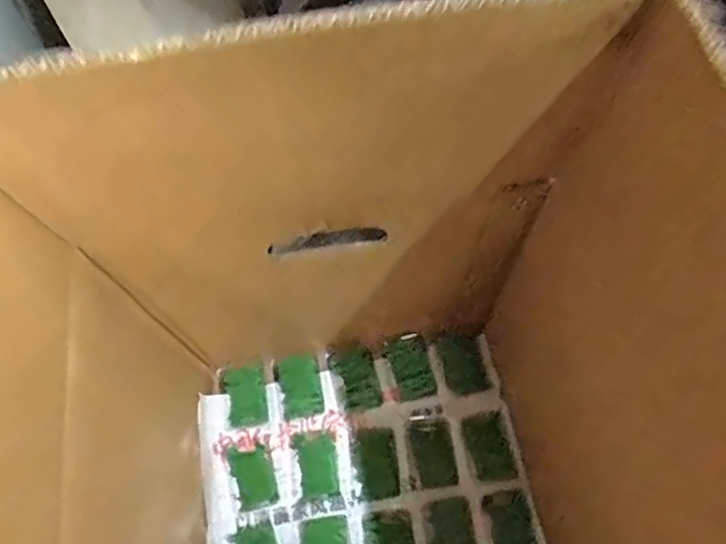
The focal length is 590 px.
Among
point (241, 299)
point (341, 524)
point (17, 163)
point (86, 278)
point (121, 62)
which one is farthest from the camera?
point (341, 524)

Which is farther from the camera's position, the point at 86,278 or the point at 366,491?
the point at 366,491

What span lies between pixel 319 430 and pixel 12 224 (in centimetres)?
37.6

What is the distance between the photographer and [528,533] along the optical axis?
0.558 meters

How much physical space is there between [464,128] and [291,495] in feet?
1.337

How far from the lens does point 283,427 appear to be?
1.966 feet

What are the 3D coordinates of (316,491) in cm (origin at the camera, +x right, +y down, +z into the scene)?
(-4.5, 21.4, 57.5)

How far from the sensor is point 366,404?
60.5 cm

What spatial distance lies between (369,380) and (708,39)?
1.509ft

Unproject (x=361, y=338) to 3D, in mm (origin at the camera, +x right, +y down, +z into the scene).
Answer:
(-2, 70, 626)

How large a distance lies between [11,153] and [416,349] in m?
0.433

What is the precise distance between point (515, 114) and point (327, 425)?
1.278 feet

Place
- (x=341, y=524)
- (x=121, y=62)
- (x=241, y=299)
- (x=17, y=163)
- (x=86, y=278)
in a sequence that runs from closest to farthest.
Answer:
(x=121, y=62) → (x=17, y=163) → (x=86, y=278) → (x=241, y=299) → (x=341, y=524)

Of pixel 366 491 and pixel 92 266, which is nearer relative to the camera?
pixel 92 266

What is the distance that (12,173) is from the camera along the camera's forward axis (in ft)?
0.916

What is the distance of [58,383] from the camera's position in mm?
328

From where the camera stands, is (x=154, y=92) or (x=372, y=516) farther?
(x=372, y=516)

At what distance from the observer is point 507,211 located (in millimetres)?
423

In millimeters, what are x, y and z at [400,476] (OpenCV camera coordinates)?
(37, 201, 578)

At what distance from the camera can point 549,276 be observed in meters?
0.536

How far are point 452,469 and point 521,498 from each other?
0.230 feet

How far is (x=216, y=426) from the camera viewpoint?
59.9 cm

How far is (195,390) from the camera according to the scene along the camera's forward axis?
0.574 m
